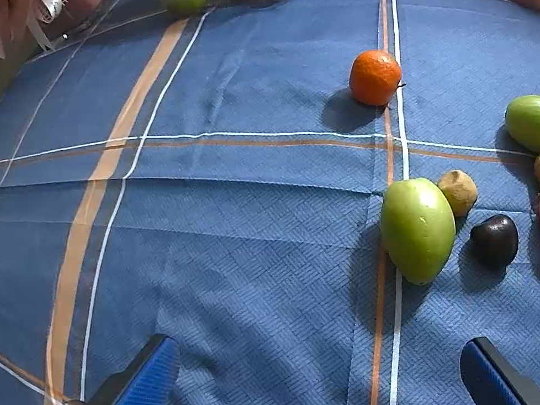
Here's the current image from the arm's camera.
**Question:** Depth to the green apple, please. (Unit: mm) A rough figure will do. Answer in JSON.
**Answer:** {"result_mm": 154}

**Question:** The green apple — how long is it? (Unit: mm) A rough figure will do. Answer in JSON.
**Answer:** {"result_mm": 51}

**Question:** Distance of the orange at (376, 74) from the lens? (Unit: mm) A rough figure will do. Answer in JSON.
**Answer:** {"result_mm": 194}

